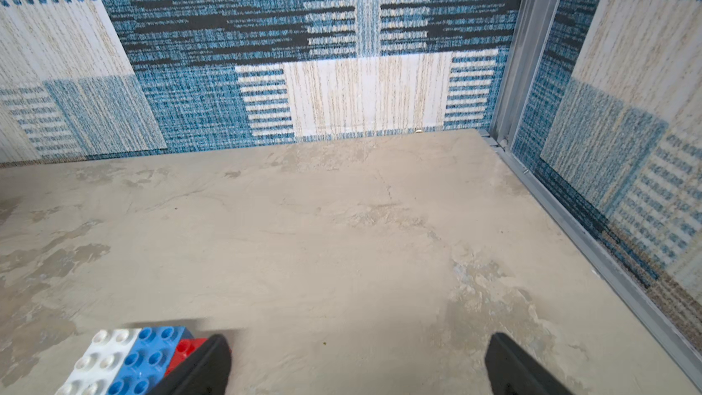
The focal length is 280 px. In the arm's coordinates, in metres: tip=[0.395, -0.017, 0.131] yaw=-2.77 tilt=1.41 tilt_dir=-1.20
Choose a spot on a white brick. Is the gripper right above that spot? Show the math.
White brick: pixel (86, 383)
Spot straight below the gripper: below the image
Error right in the image ≈ -0.186 m
Error up in the image ≈ 0.036 m
Image right, in the arm's axes = (cos(yaw), sin(yaw)) = (cos(-2.77), sin(-2.77)) = (-0.932, -0.363)
Image up, in the arm's axes = (-sin(yaw), cos(yaw)) = (0.363, -0.932)
Move = error right * image right + error up * image up = -0.186 * (-0.932, -0.363) + 0.036 * (0.363, -0.932) = (0.186, 0.034) m
Target = tip + move = (0.395, -0.017) + (0.186, 0.034) = (0.581, 0.017) m
Length of the move = sqrt(0.186^2 + 0.034^2) = 0.189 m
Lined up (within 0.02 m)? 0.189 >= 0.02, so no
